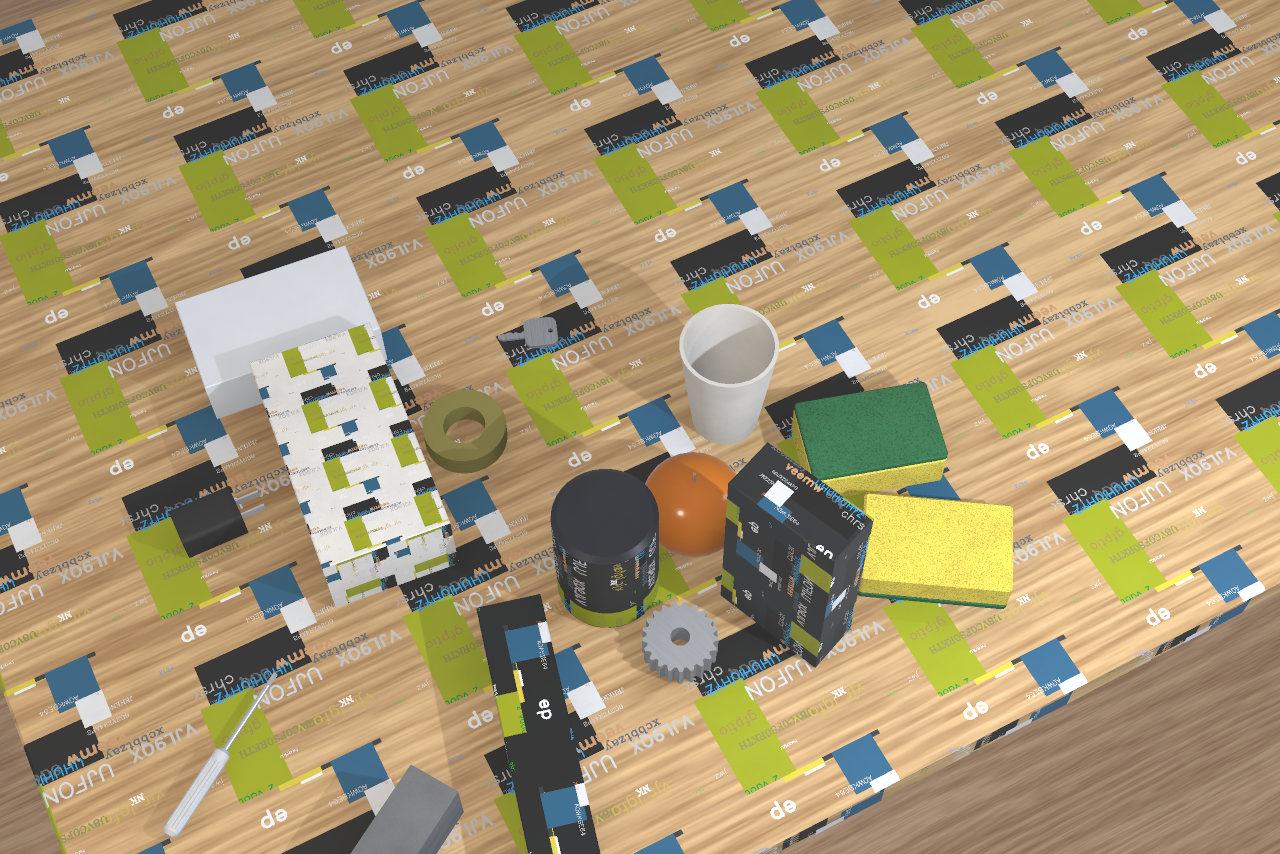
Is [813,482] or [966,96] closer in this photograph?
[813,482]

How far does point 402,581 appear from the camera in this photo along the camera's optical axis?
1357 mm

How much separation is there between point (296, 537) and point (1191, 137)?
0.812 m

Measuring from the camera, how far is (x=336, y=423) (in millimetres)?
1354

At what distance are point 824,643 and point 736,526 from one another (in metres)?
0.118

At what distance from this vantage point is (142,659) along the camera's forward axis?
133.1 centimetres

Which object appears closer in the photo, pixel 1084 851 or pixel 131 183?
pixel 131 183

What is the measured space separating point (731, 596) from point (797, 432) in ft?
0.462

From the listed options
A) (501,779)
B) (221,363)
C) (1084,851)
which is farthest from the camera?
(1084,851)

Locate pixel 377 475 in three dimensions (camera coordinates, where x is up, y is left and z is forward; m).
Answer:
(-0.035, 0.188, 1.332)

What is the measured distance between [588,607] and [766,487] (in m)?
0.183

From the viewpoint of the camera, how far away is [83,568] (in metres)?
1.369

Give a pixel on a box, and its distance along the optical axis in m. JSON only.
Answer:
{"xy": [270, 321], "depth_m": 1.423}

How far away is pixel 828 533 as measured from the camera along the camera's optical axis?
46.73 inches

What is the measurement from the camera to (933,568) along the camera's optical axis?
1.328m

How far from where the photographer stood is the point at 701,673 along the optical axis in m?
1.314

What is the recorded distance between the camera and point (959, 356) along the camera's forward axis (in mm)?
1457

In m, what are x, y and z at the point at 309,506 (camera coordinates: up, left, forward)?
(-0.056, 0.235, 1.319)
